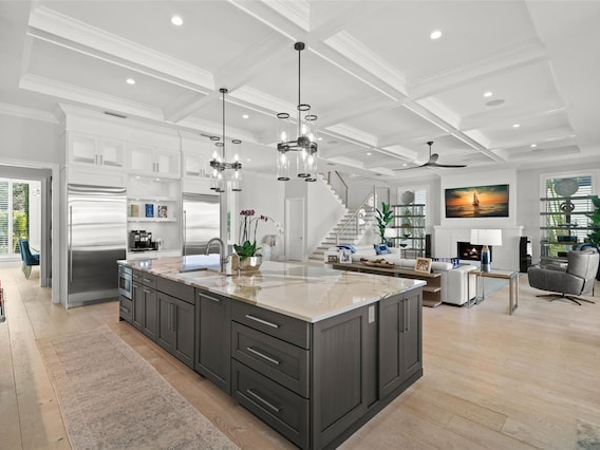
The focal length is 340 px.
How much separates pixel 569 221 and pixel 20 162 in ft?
38.8

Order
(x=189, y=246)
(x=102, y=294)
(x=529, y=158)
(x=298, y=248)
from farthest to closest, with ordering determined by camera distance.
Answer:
(x=298, y=248) → (x=529, y=158) → (x=189, y=246) → (x=102, y=294)

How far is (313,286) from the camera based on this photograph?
259 cm

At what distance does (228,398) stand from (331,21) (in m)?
3.16

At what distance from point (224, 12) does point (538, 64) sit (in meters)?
3.67

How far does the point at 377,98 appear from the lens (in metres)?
4.95

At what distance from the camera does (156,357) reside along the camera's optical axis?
10.5 ft

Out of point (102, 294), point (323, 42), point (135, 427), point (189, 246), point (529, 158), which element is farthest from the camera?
point (529, 158)

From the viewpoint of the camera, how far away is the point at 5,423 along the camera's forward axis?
7.14 ft

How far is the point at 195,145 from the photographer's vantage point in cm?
642

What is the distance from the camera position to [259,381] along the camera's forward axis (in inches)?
83.9

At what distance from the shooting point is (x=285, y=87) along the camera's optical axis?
464 centimetres

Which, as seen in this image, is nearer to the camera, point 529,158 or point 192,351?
point 192,351

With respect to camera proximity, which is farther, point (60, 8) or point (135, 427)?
point (60, 8)

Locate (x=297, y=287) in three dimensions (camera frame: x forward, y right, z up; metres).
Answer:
(2.55, -0.02, -0.47)

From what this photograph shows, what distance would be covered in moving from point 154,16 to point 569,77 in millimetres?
4471

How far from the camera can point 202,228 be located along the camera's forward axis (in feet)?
21.4

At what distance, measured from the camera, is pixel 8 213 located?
9.83 m

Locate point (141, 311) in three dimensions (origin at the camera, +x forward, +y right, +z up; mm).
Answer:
(3730, -1796, -970)

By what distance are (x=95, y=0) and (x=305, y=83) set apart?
2.51 metres

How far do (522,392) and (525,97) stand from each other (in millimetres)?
4338

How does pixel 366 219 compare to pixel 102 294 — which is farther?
pixel 366 219

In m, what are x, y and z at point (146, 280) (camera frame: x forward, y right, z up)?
(3.55, -1.65, -0.59)
